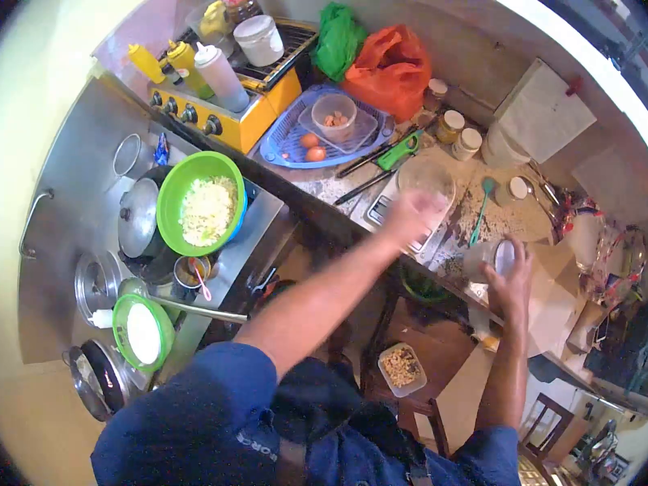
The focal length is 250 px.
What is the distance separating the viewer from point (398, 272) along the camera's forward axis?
84.6 cm

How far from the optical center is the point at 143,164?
0.674 metres

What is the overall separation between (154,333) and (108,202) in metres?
0.621

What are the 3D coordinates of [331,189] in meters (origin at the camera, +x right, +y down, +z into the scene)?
(0.018, -0.125, 0.583)

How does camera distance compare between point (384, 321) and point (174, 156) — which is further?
point (384, 321)

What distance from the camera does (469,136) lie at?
1.761 feet

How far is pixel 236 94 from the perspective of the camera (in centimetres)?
45.6

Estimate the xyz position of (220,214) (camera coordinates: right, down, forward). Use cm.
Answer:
(-24.5, -6.8, 55.9)

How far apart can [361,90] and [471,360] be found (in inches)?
71.89

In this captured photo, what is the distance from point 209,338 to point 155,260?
0.284 m

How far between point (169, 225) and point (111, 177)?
1.776 ft

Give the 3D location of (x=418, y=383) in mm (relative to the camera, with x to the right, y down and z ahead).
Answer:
(368, 552, 824)

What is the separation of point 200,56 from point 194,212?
0.357 m

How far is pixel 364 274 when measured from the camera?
357 mm

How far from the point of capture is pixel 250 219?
0.611m

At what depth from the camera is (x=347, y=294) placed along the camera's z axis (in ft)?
1.176

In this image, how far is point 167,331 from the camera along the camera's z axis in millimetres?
558

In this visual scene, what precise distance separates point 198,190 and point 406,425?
0.934m

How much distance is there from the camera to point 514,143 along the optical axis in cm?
41.0
